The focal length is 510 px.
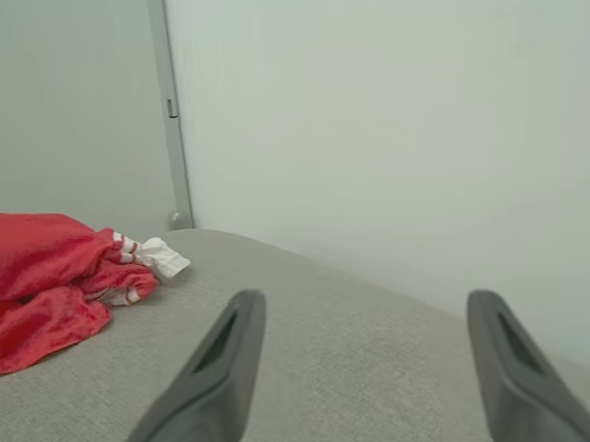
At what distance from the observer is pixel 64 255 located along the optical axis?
479 millimetres

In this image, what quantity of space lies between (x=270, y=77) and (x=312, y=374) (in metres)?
0.568

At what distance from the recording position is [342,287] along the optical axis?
1.810ft

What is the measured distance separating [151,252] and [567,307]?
0.477 m

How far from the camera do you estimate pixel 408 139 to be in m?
0.680

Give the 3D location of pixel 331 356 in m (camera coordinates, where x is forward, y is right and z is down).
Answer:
(0.414, 0.030, 0.113)

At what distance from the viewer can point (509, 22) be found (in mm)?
554

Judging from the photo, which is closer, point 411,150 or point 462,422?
point 462,422

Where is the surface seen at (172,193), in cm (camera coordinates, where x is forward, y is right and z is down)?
(107.0, -24.4, -5.4)

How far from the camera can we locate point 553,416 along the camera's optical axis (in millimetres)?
68

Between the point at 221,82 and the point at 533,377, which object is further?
the point at 221,82

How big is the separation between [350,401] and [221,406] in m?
0.300

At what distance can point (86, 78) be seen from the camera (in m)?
0.903

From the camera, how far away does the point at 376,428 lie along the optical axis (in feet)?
1.086

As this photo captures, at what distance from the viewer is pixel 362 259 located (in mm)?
788

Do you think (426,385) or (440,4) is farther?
(440,4)

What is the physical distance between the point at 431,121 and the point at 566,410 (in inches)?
24.24

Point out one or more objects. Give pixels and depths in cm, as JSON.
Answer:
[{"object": "garment", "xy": [8, 286], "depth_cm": 44.9}]
